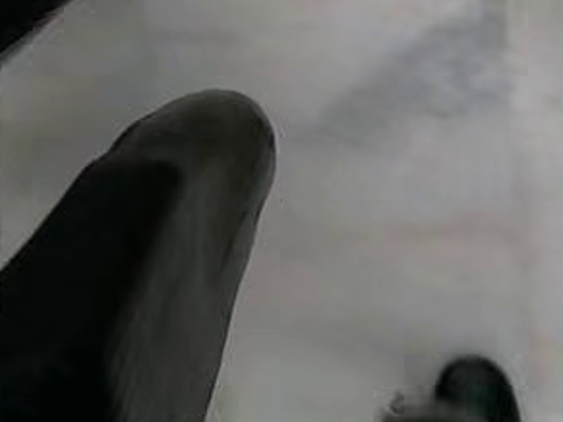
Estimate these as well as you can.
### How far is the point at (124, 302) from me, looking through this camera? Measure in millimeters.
From where the picture was taken, the point at (124, 302) is about 66 mm away.

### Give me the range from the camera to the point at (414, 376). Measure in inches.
Relative to the camera, the point at (414, 376) sits at a depth of 25.3 in.

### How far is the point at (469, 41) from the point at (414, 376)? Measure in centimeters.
The distance of the point at (469, 41) from the point at (414, 376) is about 28.1 cm.

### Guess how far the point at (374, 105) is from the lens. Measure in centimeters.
Along the camera's viewing axis, the point at (374, 105) is 65.9 cm out.

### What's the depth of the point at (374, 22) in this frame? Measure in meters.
In this image, the depth of the point at (374, 22) is roughly 0.654 m.

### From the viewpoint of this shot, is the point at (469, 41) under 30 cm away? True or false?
false

